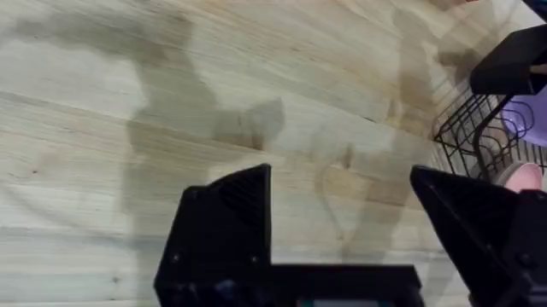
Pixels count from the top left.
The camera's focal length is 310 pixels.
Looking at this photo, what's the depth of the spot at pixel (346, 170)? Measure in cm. 51.6 cm
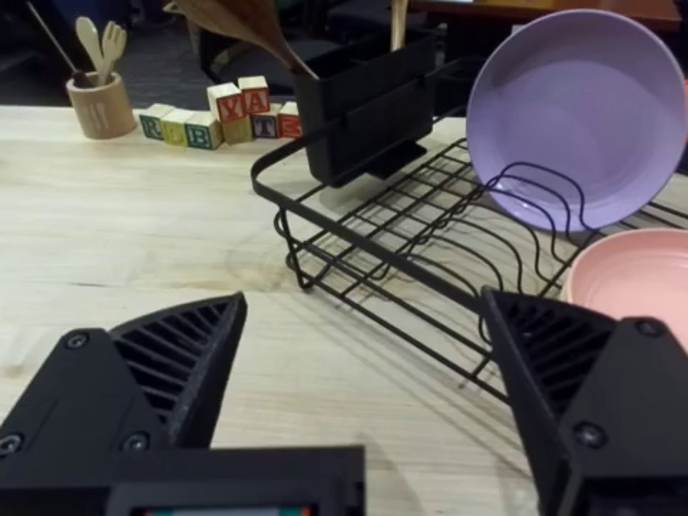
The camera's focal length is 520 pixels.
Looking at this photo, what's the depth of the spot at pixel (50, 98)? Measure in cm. 139.5 cm
